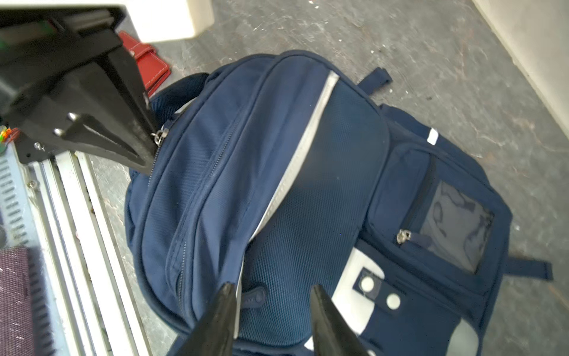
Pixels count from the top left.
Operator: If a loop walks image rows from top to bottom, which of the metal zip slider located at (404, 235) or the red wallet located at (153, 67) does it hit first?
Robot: the red wallet
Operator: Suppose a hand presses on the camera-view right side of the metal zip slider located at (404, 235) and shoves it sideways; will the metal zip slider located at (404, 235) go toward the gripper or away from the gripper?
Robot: toward the gripper
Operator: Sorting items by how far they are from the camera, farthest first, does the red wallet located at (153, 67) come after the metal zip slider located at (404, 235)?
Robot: no
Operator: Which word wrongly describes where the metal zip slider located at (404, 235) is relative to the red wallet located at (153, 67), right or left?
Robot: left
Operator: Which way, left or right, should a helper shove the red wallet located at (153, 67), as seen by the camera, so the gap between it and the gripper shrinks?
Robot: right
